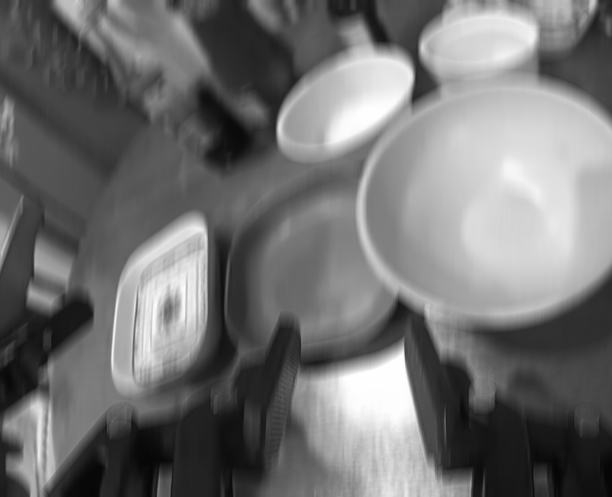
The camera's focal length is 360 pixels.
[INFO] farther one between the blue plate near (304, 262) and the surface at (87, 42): the surface at (87, 42)
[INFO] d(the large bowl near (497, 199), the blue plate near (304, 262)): 5 in
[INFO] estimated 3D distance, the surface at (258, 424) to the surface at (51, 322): 5 in
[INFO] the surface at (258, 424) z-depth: 3 in
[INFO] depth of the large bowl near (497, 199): 8 in
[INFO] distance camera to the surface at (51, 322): 5 in
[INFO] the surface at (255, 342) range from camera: 9 in
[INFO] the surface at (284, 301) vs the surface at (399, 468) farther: the surface at (284, 301)
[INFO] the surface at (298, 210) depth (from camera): 11 in
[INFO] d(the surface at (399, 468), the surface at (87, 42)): 63 in
